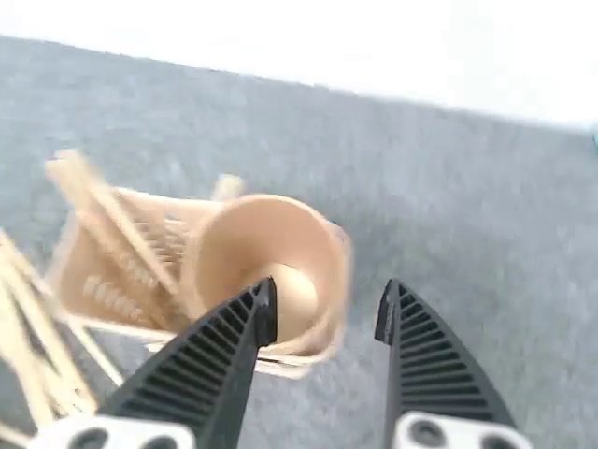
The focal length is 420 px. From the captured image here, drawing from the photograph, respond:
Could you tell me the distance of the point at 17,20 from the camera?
49.5 centimetres

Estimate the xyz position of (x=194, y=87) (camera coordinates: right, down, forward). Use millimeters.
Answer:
(-111, -147, 475)

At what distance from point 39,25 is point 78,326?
1.199ft

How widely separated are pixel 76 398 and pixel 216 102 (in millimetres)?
311

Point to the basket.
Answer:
(103, 289)

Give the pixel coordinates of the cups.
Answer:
(270,263)

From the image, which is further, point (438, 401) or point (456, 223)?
point (456, 223)

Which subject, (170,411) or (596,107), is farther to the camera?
(596,107)

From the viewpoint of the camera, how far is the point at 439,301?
372 mm

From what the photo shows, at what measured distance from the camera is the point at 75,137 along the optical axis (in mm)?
449

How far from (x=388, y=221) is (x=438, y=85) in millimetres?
165

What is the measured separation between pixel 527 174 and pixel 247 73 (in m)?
0.321

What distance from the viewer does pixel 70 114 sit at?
46.0cm

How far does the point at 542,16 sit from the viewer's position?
0.361 metres

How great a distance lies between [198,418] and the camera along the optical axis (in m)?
0.081

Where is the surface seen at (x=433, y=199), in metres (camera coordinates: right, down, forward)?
(0.136, -0.019, 0.415)

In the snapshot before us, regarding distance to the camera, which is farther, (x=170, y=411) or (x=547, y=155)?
(x=547, y=155)

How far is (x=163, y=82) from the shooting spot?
0.477m

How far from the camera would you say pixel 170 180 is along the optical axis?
426 millimetres
